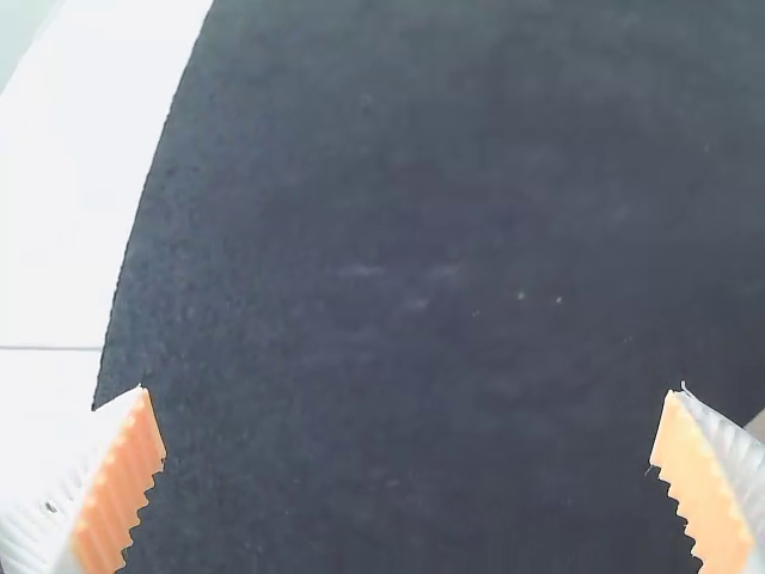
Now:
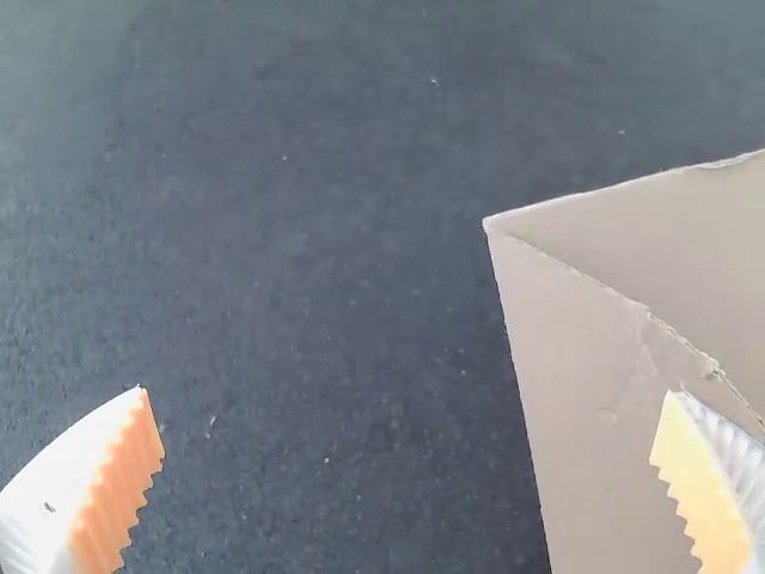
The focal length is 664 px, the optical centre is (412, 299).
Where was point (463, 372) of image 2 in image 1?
[711, 315]
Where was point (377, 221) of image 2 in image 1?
[671, 217]
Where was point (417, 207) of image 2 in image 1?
[694, 217]
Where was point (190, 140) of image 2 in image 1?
[552, 131]
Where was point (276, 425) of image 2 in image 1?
[600, 312]
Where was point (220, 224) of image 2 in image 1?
[574, 188]
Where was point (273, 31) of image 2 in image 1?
[606, 80]
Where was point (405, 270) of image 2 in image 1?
[685, 249]
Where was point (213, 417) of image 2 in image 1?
[559, 297]
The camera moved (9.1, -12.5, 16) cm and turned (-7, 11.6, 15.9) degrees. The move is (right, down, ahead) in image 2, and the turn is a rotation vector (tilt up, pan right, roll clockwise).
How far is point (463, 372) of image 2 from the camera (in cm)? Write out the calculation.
Match in image 1: (711, 315)
Lens distortion: too large to triangulate
Estimated depth ≈ 30.7 cm
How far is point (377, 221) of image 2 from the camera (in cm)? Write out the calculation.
Match in image 1: (671, 217)
Lens distortion: too large to triangulate
Estimated depth ≈ 34.0 cm
